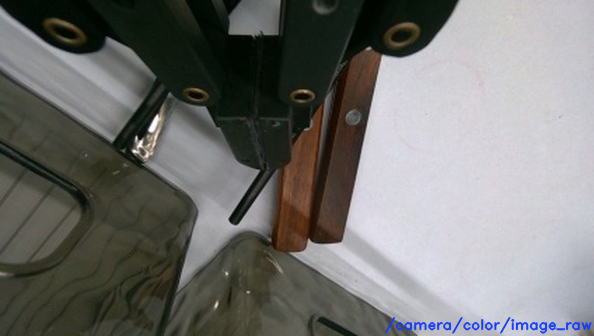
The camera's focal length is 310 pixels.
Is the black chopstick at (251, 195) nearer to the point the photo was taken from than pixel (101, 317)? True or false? false
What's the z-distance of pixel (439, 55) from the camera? 11.5 centimeters
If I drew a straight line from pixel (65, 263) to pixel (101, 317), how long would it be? 1.5 centimeters
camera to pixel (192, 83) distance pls 6.3 centimeters
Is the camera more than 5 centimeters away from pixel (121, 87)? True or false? true
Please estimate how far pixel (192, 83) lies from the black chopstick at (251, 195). 6.1 centimeters
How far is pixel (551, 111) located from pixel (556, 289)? 13.5 centimeters
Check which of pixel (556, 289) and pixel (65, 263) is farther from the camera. pixel (556, 289)
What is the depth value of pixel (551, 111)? 13.4 centimeters
